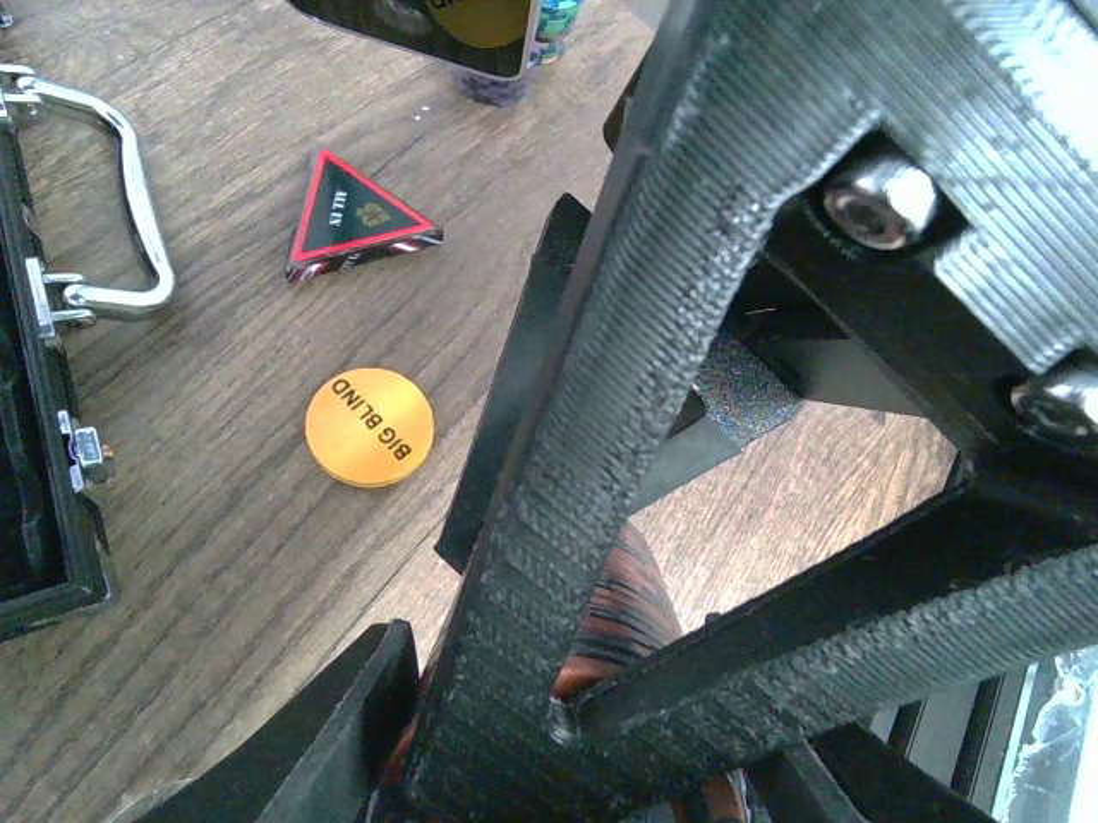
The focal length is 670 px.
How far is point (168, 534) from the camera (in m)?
0.225
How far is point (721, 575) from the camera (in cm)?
27.3
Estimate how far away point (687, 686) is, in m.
0.063
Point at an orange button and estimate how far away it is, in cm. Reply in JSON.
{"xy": [371, 419], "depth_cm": 25.6}
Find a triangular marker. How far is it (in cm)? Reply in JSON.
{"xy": [352, 223], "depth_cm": 27.9}
